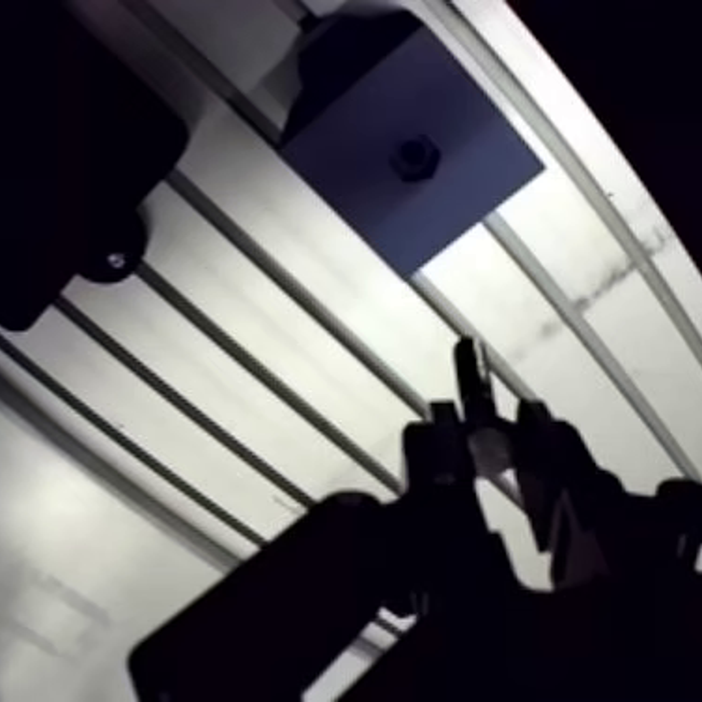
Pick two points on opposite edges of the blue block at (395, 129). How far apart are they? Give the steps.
True size ≈ 7.3 cm
Opposite edges: (320, 197), (464, 69)
Apparent size = √((464 - 320)² + (197 - 69)²) = 193 px
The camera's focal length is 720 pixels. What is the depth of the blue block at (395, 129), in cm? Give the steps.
Distance = focal length × true size / apparent size = 720 × 7.3 / 193 = 27.2 cm
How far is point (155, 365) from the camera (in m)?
0.394
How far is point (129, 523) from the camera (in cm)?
44.6
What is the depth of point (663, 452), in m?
0.438
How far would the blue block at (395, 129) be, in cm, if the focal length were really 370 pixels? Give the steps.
Distance = focal length × true size / apparent size = 370 × 7.3 / 193 = 14.0 cm
